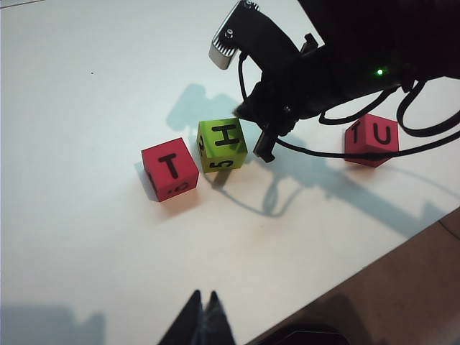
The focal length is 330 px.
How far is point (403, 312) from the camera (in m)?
1.16
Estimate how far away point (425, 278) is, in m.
1.23
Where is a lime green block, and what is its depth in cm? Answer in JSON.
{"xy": [221, 143], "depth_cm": 39.6}
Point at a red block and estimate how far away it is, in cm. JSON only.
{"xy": [171, 169], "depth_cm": 37.1}
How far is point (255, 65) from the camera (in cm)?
51.7
